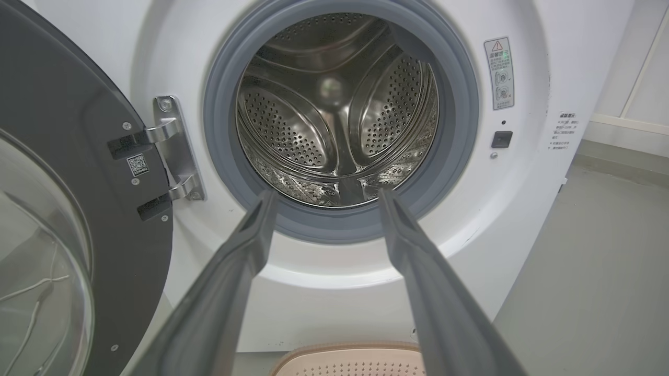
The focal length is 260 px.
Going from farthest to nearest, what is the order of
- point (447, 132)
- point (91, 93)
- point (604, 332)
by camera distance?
point (604, 332) > point (447, 132) > point (91, 93)

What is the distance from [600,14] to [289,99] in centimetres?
58.6

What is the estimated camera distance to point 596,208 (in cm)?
95.0

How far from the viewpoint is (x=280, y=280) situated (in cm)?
41.8

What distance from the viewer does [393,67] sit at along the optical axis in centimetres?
66.1

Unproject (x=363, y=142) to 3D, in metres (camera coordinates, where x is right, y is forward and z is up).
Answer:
(0.091, 0.752, 0.111)

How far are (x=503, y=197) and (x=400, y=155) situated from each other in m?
0.393

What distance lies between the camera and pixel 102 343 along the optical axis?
258mm

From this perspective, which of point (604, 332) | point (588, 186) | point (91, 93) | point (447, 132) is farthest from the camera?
point (588, 186)

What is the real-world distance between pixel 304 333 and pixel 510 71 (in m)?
0.541

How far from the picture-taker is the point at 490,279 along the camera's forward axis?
0.431 m

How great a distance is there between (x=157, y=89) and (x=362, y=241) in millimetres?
339

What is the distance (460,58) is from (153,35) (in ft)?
1.072

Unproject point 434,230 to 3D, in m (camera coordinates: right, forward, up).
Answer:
(0.159, 0.397, -0.077)

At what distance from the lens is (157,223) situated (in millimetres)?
294

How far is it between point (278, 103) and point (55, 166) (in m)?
0.527

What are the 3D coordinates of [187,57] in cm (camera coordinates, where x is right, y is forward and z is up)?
(-15.8, 27.4, 13.5)

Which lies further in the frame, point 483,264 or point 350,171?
point 350,171

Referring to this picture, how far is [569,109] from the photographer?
0.289 m

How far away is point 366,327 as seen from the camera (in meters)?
0.489

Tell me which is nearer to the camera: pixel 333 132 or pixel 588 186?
pixel 333 132

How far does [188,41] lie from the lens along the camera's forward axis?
0.267 meters

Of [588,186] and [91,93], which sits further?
[588,186]
